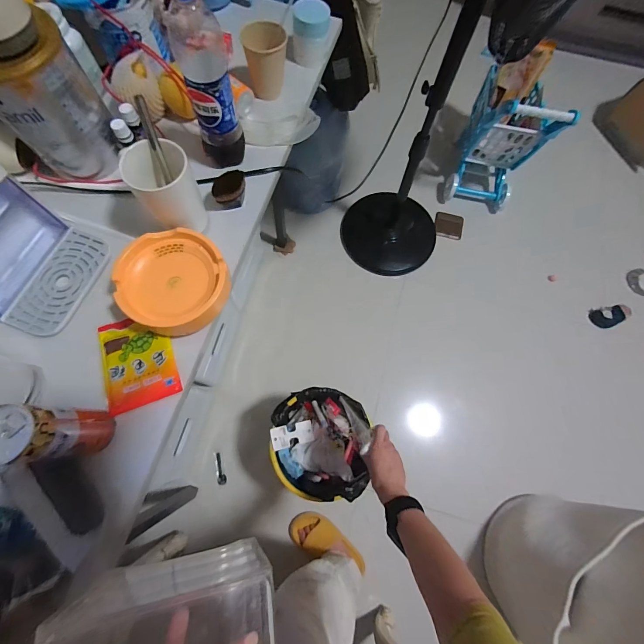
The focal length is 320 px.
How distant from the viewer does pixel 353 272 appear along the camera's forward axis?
1.315 metres

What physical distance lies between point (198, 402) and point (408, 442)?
1254 millimetres

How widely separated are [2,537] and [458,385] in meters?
1.664

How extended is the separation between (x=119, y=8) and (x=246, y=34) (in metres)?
0.186

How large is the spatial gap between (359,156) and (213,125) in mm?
931

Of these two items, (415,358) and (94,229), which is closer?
(94,229)

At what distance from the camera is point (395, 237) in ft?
4.174

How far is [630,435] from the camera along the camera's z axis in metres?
1.140

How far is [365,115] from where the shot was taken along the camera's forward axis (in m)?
1.148

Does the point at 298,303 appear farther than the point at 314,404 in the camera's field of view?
Yes

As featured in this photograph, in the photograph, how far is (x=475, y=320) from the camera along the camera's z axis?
1.538 meters

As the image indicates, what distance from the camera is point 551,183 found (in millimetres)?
1654

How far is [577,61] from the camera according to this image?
1.339 m

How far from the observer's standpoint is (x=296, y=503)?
1013 millimetres

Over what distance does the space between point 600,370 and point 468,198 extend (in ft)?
2.709

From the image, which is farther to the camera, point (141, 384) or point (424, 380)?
point (424, 380)

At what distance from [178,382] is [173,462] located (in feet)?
2.029

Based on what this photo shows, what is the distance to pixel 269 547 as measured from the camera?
956 millimetres

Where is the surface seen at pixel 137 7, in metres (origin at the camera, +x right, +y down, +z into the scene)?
(-0.271, -0.461, 0.470)

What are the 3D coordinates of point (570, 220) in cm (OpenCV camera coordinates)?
(124.0, -50.6, 160.1)

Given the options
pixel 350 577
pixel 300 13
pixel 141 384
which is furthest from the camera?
pixel 350 577

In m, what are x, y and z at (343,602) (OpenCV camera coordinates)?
(0.044, 0.569, 0.652)

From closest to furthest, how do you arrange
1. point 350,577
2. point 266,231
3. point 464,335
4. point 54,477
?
point 54,477, point 350,577, point 266,231, point 464,335
